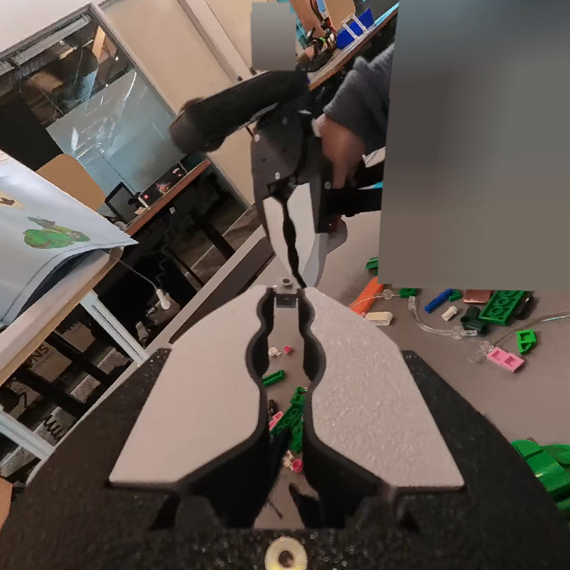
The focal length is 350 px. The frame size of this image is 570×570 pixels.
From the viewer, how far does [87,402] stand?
1.795m

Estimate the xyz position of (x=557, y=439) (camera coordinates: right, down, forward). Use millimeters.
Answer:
(119, 68, 148)

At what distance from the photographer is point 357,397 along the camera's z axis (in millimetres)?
79

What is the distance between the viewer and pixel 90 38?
143.88 inches

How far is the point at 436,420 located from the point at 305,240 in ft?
0.798

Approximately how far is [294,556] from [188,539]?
0.051 ft

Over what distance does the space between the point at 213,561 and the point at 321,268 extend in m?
0.277

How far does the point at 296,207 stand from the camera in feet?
1.010

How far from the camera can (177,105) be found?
4.107 metres

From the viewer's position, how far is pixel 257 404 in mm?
76

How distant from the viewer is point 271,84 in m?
0.284

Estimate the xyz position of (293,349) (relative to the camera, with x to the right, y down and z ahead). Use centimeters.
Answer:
(0.8, 6.2, 32.3)

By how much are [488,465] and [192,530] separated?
5.5cm

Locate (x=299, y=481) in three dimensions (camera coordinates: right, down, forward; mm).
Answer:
(9, 124, 209)

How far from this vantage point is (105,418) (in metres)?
0.072

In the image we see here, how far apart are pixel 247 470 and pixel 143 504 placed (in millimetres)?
20

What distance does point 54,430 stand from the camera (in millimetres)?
1455
